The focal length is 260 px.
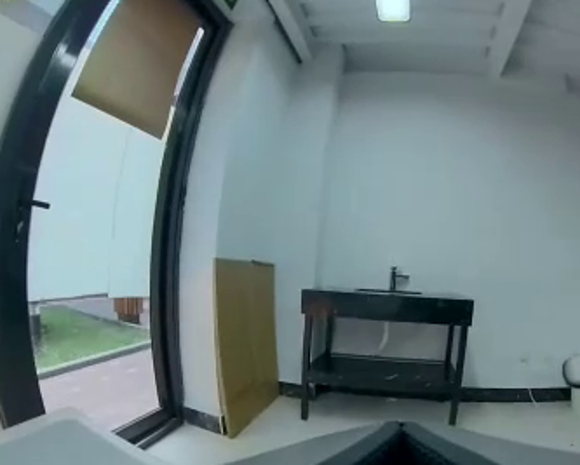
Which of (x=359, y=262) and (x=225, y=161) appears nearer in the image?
(x=225, y=161)

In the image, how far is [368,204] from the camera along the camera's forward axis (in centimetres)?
208.8

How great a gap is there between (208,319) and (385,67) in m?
2.52

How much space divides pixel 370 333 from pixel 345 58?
2.54 metres

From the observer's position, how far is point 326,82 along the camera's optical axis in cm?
223.1

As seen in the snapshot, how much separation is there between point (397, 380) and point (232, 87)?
2.13m

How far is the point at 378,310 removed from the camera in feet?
4.65

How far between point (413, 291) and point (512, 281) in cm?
80.7

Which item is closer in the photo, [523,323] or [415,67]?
[523,323]

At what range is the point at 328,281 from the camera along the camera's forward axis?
2.13 m

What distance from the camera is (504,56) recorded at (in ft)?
5.07

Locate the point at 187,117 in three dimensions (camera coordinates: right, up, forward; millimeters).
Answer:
(-689, 742, 1788)

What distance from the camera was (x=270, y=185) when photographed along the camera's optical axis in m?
2.11

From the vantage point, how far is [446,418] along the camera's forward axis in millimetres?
1286

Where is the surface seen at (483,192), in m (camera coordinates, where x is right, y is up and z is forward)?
(1.442, 0.384, 1.689)

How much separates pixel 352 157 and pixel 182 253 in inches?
58.14

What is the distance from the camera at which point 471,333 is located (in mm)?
1557

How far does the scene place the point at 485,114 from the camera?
5.835 ft

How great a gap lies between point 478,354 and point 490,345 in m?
0.12

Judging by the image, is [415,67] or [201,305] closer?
[201,305]

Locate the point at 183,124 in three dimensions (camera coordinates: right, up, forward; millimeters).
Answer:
(-700, 689, 1770)
